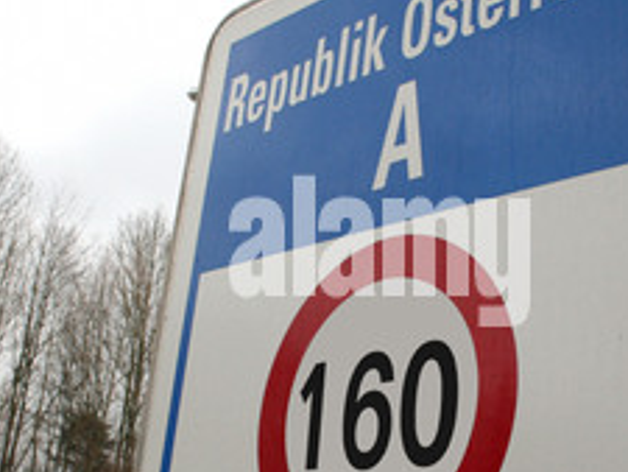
The letter a on sign near (411, 138) appears at a camera distance of 2.37 meters.
From where the picture was taken, the speed limit sign near (386, 425) is about 2.17 meters away.
From point (316, 344) to the letter a on sign near (411, 138) it is 0.50 meters.
The range from the camera to the red circle on sign near (478, 448) is 2.00 meters.
Looking through the camera, point (230, 350) is about 2.57 meters away.
Along the camera's viewing axis, point (481, 411) is 2.02 meters out.
The depth at point (316, 344) is 2.35 meters.
The z-distance from the camera to point (406, 9) is 2.56 meters.
